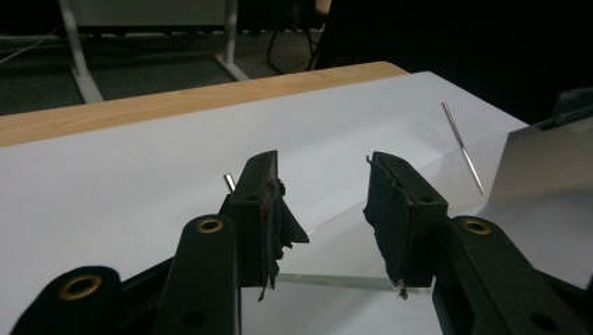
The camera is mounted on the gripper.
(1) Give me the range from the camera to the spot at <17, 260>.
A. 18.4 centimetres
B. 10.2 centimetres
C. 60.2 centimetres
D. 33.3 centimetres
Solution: A
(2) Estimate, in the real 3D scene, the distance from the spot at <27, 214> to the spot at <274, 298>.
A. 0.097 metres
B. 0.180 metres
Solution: B
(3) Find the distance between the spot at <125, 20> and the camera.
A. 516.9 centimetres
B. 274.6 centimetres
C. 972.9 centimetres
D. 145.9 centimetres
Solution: D
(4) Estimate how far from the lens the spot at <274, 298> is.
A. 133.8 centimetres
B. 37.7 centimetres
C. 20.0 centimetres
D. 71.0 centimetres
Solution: C
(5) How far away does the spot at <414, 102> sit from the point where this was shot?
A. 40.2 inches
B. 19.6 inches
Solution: B
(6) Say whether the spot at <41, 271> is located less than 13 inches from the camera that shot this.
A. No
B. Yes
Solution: B
